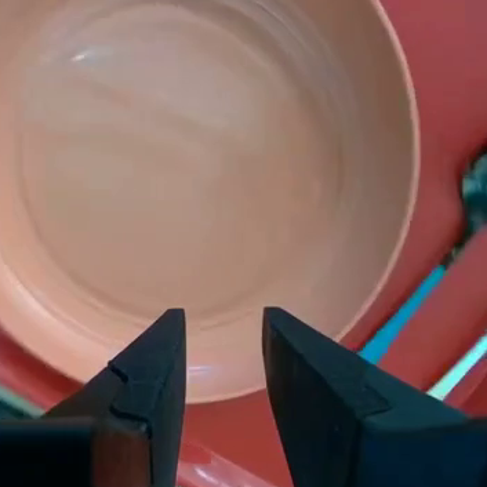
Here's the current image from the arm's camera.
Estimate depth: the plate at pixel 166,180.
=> 25.1 cm
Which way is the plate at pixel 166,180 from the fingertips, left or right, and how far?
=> left: 2.1 cm
